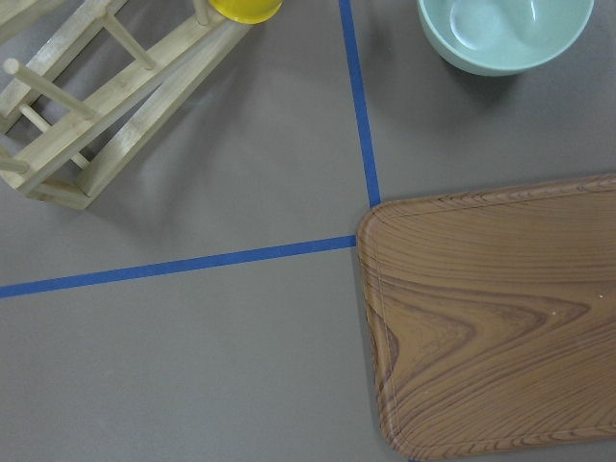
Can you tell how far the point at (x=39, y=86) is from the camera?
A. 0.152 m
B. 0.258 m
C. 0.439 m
B.

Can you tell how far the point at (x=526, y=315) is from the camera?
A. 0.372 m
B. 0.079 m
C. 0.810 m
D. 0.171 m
A.

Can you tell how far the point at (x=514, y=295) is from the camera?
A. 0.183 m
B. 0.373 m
B.

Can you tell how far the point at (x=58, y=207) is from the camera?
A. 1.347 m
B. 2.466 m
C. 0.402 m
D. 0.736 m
C.

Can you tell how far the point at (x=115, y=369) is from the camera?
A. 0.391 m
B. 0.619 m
A.

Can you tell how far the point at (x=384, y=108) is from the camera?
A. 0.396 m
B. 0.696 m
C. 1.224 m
A.

